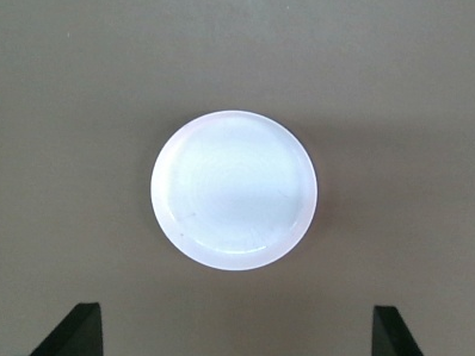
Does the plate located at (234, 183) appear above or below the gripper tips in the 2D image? above
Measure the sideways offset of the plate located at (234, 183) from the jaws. left 2.9 centimeters
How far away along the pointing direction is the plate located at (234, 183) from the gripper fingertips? 36.4 centimeters
